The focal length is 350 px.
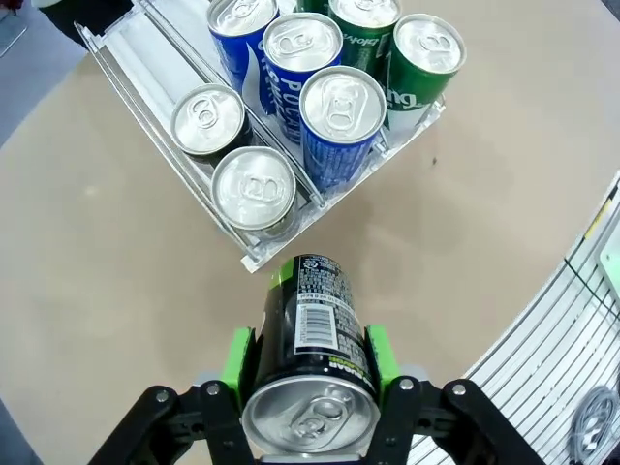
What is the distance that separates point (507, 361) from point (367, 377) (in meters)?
0.457

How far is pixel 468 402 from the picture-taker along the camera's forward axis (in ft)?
0.305

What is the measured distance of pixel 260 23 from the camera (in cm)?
20.4

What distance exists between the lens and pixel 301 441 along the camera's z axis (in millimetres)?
112

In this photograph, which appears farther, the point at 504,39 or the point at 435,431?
the point at 504,39

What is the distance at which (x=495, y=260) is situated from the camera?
1.087ft

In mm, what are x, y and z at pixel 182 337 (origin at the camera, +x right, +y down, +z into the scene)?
(-129, 102, 321)

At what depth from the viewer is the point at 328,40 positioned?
20.1 centimetres

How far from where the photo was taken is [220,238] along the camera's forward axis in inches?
13.04

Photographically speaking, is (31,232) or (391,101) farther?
(31,232)

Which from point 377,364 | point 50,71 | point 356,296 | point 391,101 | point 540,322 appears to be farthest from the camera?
point 50,71

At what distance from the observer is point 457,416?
92 millimetres

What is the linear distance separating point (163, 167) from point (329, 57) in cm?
22.0

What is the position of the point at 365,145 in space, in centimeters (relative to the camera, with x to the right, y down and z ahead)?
(3.3, -5.5, 21.1)

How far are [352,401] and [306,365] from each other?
0.066 ft

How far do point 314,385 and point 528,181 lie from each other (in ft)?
1.169

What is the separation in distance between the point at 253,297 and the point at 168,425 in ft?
0.774

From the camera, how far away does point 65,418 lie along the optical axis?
0.307 metres

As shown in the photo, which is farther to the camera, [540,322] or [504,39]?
[540,322]

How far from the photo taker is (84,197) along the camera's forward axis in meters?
0.334

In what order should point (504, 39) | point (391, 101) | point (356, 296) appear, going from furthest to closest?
point (504, 39)
point (356, 296)
point (391, 101)

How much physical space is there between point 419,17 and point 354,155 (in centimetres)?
11.3

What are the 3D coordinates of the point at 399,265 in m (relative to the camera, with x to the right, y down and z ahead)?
(0.085, 0.030, 0.330)
